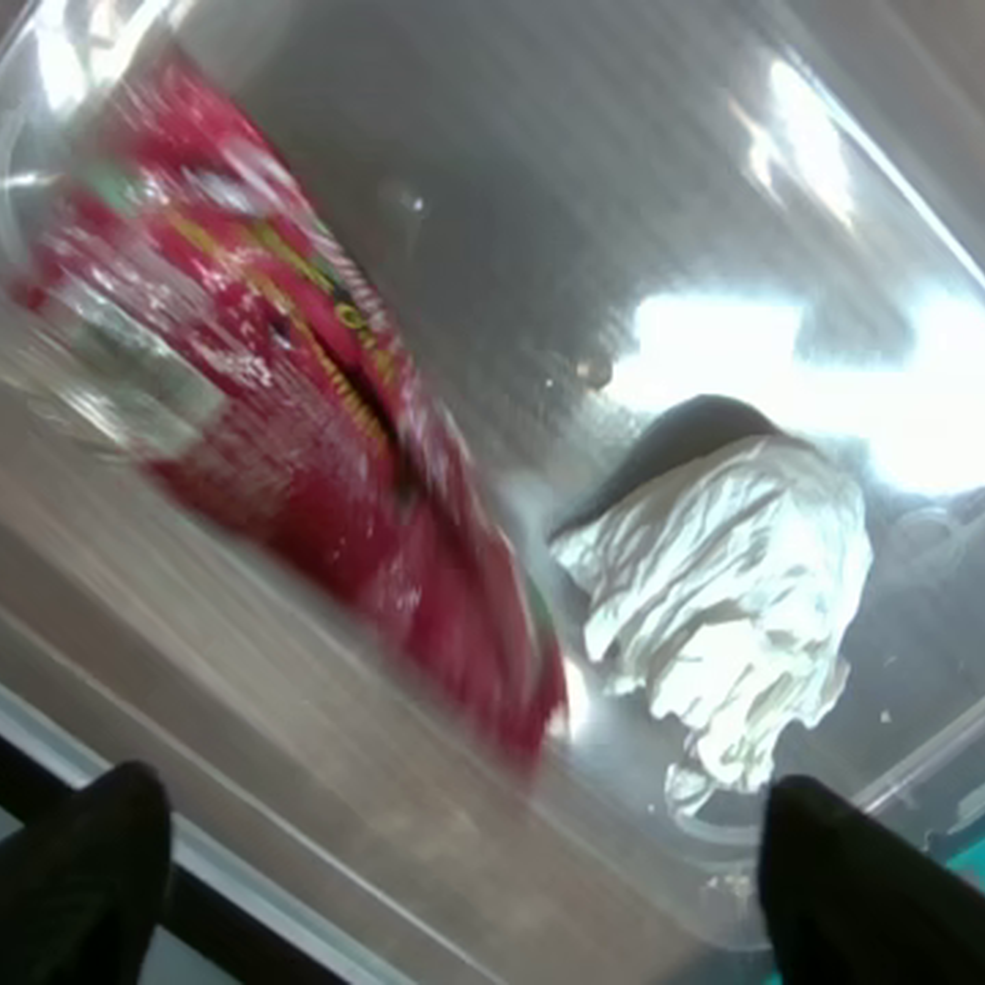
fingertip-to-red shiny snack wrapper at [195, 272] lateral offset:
Left by 2.0 inches.
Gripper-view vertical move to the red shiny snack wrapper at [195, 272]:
Up.
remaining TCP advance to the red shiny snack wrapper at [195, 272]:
3.8 inches.
